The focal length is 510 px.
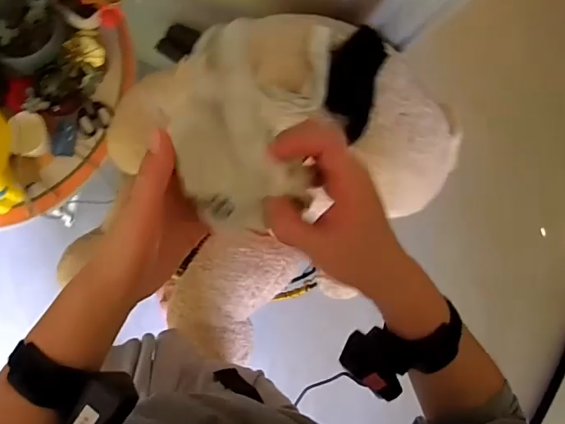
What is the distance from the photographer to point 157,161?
280 mm

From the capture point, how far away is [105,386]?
29.6 cm

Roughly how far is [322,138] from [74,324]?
0.196 m

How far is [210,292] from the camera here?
3.068ft

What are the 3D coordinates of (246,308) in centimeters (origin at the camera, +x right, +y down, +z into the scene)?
(-6.4, 18.3, 95.2)

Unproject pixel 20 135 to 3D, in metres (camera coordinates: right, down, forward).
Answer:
(-0.401, -0.123, 0.701)

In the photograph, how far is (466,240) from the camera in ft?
6.393

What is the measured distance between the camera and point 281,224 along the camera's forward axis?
0.321 m

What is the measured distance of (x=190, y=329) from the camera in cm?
93.7

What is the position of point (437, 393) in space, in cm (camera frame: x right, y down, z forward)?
(13.1, 13.7, 37.1)

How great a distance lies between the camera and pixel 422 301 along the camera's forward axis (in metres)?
0.357

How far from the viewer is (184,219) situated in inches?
12.87

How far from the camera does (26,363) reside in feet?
0.983
